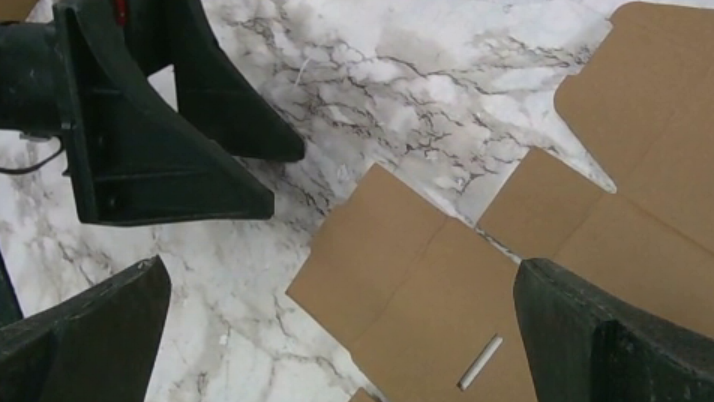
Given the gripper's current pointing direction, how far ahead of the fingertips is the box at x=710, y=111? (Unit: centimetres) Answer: 9.5cm
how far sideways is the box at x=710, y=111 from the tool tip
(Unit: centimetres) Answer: 14.8cm right
